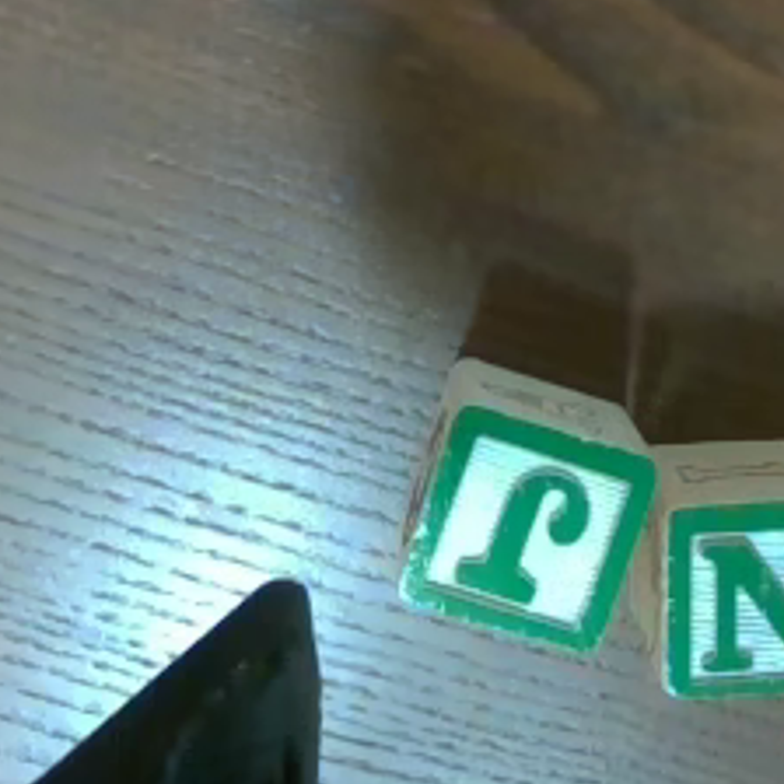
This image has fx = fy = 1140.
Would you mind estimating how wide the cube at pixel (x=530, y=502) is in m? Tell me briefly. 0.031 m
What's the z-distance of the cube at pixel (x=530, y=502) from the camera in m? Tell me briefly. Estimated at 0.157 m.
